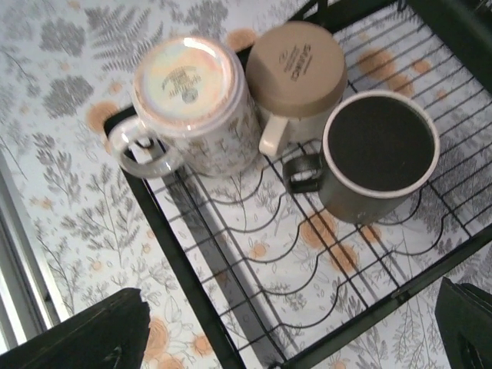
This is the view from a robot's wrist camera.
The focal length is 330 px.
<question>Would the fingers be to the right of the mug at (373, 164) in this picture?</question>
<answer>No</answer>
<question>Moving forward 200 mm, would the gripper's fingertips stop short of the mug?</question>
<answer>No</answer>
